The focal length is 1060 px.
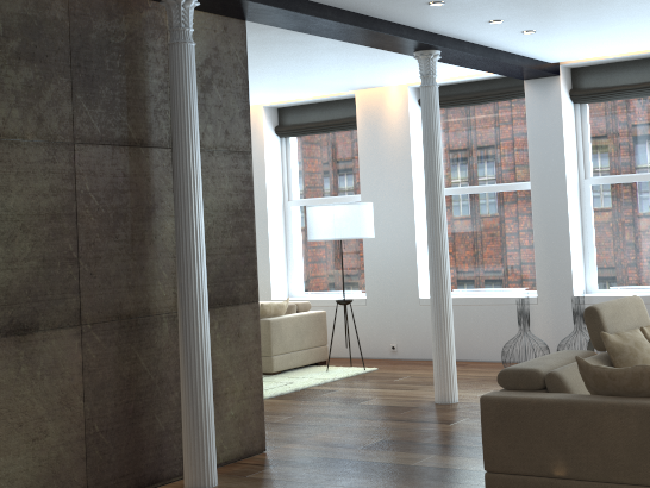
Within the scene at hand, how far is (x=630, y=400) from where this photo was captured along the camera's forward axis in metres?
4.87

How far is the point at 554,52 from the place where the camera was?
9.65 metres

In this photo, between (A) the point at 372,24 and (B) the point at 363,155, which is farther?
(B) the point at 363,155

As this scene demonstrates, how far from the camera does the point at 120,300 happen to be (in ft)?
20.2

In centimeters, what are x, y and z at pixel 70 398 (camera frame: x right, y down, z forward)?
(-137, 83, 584)

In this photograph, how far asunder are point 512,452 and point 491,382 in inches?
177

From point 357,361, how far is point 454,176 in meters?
2.31

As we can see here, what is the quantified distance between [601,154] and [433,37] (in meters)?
3.06

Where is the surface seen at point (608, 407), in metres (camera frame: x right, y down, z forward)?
(1.31, 0.76, 4.87)

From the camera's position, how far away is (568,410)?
4.99 m

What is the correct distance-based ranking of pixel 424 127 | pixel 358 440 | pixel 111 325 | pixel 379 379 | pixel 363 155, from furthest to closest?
pixel 363 155 > pixel 379 379 > pixel 424 127 > pixel 358 440 > pixel 111 325

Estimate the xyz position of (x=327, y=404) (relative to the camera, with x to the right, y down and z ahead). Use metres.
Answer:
(0.03, 1.34, 8.99)

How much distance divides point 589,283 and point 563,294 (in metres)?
0.37

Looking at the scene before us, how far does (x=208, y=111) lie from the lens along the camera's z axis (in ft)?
22.3

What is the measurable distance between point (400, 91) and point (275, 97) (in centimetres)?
143

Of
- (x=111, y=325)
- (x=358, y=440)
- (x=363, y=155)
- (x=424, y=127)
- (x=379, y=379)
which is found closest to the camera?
(x=111, y=325)

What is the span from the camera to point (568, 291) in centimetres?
1050

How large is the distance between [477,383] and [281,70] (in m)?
3.45

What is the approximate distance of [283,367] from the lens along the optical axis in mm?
11006

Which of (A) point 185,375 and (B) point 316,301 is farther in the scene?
(B) point 316,301

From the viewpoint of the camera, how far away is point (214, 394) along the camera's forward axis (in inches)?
267

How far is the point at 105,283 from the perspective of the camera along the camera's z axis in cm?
606

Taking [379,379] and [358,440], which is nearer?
[358,440]
